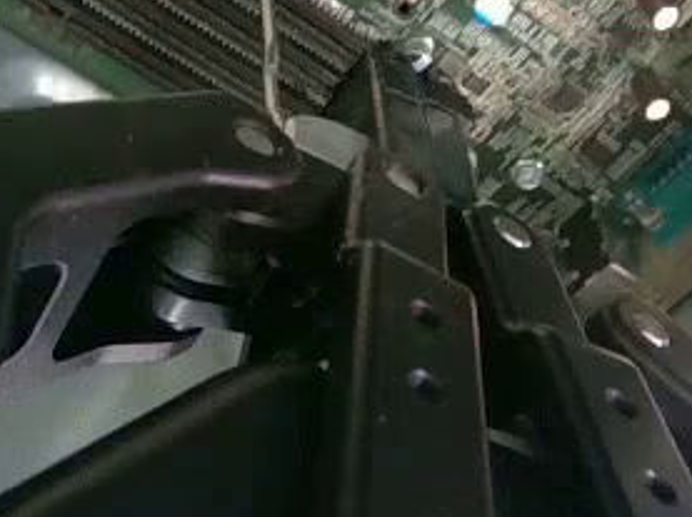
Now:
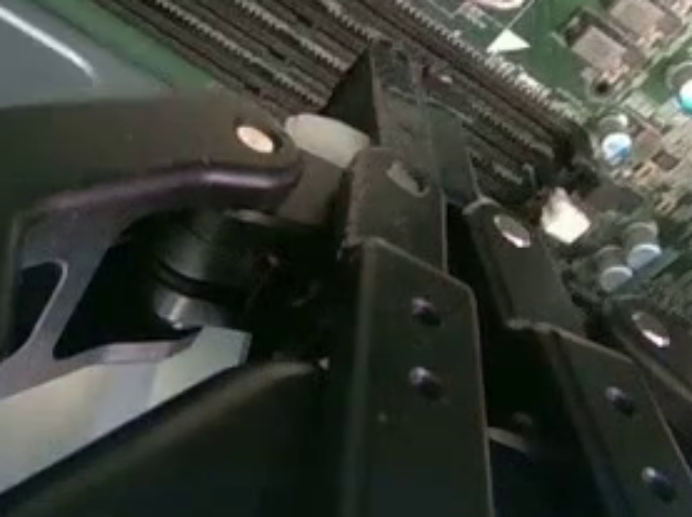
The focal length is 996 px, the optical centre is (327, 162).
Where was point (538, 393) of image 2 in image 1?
on the gripper
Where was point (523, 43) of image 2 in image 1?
out of view
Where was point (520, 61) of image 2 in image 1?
out of view
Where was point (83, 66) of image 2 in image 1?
out of view
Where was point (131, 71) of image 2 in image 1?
out of view
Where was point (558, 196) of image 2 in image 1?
hidden
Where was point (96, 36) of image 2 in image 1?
out of view
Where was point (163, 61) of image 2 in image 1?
out of view
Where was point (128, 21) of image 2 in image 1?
out of view
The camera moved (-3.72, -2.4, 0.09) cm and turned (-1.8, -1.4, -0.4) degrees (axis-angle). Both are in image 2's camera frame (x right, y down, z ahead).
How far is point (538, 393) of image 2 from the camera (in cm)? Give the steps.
Match in image 1: it moves with the camera, so can't triangulate
Depth ≈ 9.6 cm
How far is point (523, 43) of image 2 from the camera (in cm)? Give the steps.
Match in image 1: out of view, so can't triangulate
Depth ≈ 21.0 cm
